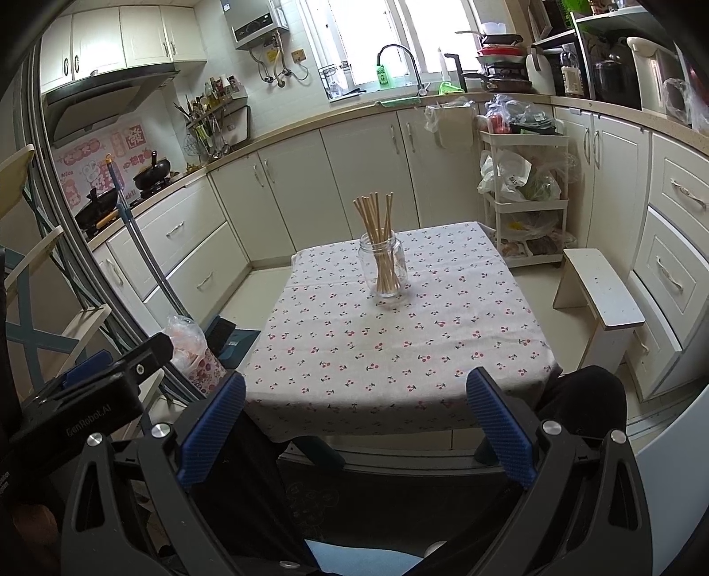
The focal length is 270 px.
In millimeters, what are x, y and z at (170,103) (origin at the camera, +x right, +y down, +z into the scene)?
(-1448, -1511, 1331)

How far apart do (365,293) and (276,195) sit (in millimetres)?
1090

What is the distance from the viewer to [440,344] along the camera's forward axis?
40.6cm

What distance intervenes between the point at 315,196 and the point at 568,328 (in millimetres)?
1327

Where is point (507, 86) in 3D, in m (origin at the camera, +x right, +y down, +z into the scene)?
(0.669, -0.930, 0.791)

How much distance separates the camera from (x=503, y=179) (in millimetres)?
874

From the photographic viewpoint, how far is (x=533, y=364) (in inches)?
12.47

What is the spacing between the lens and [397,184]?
1.230m

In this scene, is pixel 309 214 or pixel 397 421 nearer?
pixel 397 421

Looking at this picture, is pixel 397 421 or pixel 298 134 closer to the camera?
pixel 397 421

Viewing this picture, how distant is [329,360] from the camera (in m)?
0.440

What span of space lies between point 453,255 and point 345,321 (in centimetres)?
28.7

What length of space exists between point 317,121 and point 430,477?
1.451 m

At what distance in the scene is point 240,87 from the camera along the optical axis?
1368 millimetres

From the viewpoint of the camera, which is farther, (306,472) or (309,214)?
(309,214)

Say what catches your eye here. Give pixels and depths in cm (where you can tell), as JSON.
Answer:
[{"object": "jar", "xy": [384, 268], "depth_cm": 49.5}, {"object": "cloth", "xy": [390, 350], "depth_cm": 42.6}, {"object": "white step stool", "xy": [598, 301]}]

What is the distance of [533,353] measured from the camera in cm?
33.1

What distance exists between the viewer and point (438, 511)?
19.97 inches
